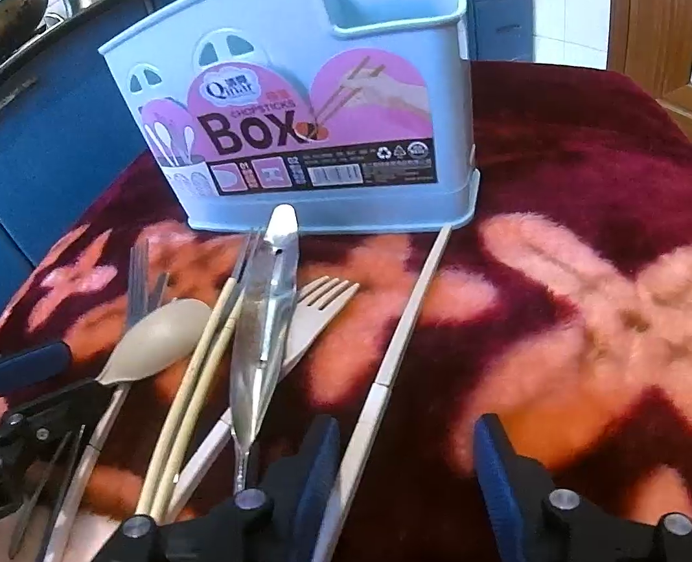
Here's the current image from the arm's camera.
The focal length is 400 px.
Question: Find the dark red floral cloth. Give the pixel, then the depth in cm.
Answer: (629, 277), 14.5 centimeters

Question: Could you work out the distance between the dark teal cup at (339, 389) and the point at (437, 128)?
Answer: I can't tell, because I don't see any dark teal cup.

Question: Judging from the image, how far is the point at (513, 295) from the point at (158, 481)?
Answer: It comes to 15.6 centimeters.

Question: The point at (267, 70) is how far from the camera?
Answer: About 15.2 centimeters from the camera.

